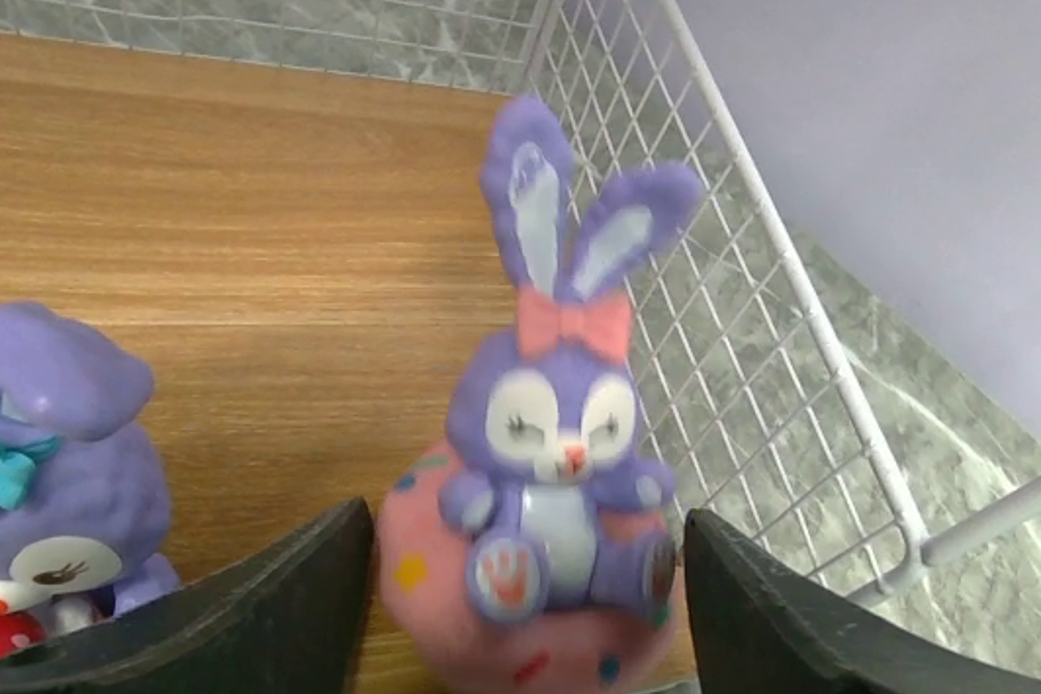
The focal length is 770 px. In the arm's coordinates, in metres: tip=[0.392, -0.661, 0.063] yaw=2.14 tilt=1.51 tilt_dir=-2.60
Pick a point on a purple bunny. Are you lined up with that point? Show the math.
Purple bunny: pixel (554, 487)
Going straight down, the gripper lands at: (524, 524)
Offset right in the picture ≈ -0.001 m
Offset up in the picture ≈ -0.003 m
Picture right, in the arm's axes = (cos(yaw), sin(yaw)) = (cos(2.14), sin(2.14)) = (-0.539, 0.842)
Picture up, in the arm's axes = (-sin(yaw), cos(yaw)) = (-0.842, -0.539)
Move = offset right * picture right + offset up * picture up = -0.001 * (-0.539, 0.842) + (-0.003) * (-0.842, -0.539) = (0.003, 0.001) m
Target = tip + move = (0.392, -0.661) + (0.003, 0.001) = (0.395, -0.660) m
Distance to move = sqrt(0.003^2 + 0.001^2) = 0.003 m
Lined up (within 0.02 m)? 0.003 < 0.02, so yes
